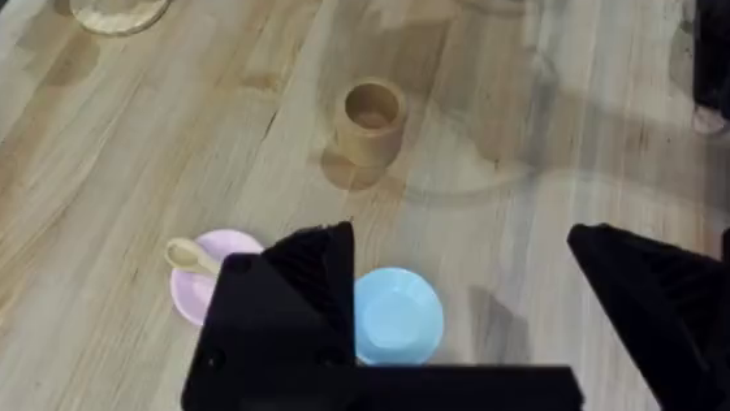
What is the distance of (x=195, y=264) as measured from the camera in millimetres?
370

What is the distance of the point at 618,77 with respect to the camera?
46.7 cm

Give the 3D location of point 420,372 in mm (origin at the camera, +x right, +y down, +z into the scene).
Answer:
(11, 33, 95)

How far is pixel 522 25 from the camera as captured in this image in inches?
19.23

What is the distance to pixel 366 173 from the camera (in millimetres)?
421

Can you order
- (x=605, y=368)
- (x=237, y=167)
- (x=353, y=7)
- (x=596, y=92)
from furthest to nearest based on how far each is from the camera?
(x=353, y=7) → (x=596, y=92) → (x=237, y=167) → (x=605, y=368)

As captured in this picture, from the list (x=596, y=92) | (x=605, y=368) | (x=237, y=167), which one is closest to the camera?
(x=605, y=368)

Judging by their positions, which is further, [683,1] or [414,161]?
[683,1]

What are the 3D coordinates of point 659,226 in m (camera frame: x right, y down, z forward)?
(0.251, 0.018, 0.410)

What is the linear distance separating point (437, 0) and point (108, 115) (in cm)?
34.7

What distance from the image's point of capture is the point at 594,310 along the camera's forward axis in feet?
1.253

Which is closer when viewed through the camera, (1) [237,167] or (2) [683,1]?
(1) [237,167]

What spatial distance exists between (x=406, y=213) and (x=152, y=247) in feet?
0.704

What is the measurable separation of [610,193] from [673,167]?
0.067m

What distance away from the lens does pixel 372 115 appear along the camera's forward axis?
41.9 cm

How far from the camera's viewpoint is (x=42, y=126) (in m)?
0.430

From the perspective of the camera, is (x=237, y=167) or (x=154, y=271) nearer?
(x=154, y=271)

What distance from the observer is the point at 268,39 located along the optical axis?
0.473m

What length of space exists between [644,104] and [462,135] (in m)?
0.181

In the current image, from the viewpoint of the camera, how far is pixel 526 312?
1.247ft

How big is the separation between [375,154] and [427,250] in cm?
9.2

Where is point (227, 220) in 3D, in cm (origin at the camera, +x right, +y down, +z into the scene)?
(-11.8, 1.3, 40.2)

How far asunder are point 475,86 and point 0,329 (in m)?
0.454
